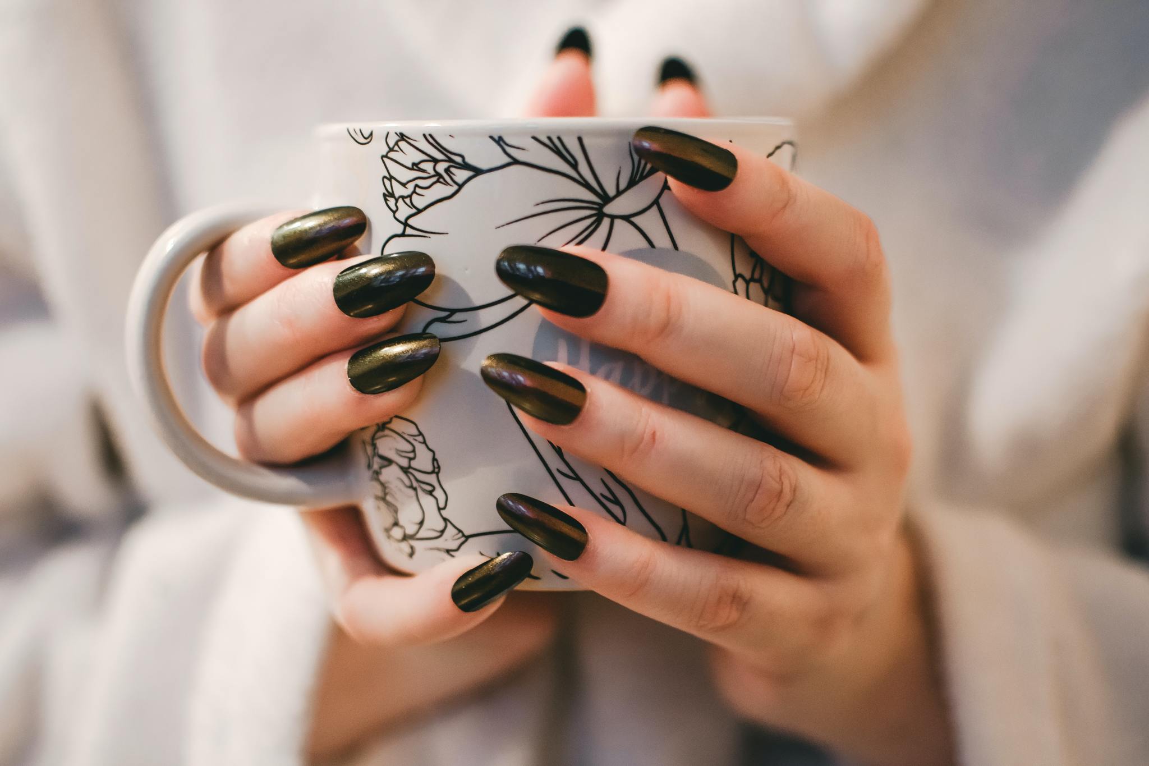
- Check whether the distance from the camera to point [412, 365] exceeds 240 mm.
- No.
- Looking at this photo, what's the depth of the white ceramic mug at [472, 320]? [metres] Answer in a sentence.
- The estimated depth of the white ceramic mug at [472, 320] from the camera is 0.125 m.
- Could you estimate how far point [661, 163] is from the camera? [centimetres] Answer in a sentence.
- Point [661, 163] is at a depth of 11.5 cm.
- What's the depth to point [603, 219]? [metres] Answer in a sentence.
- Point [603, 219] has a depth from the camera of 0.121 m.
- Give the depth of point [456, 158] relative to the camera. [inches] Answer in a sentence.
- Looking through the camera, point [456, 158] is about 4.7 in away.
